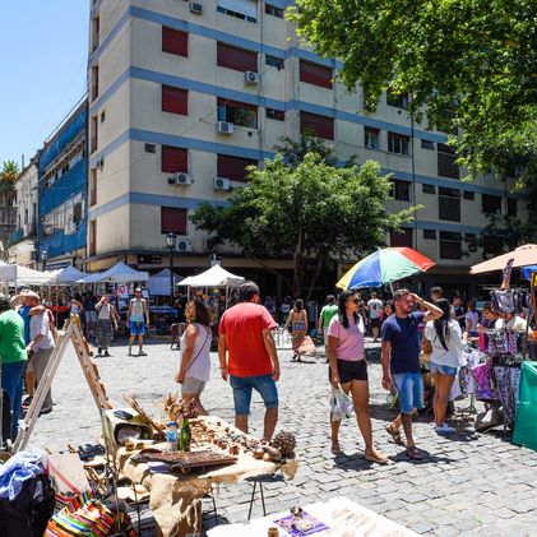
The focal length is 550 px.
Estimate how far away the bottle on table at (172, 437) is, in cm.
434.4
